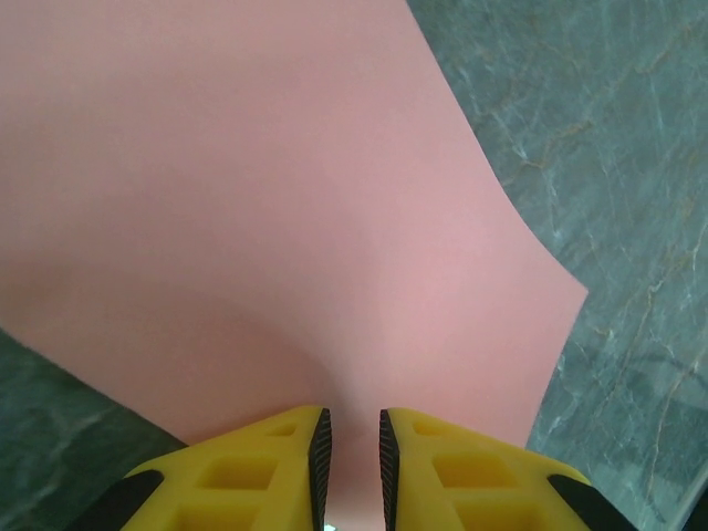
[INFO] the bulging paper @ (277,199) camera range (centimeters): 8.2
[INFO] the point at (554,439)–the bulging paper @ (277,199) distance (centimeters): 13.5
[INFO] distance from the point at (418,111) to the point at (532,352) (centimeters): 8.5
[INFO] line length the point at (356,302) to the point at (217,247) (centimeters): 3.3
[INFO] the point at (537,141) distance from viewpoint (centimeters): 12.6
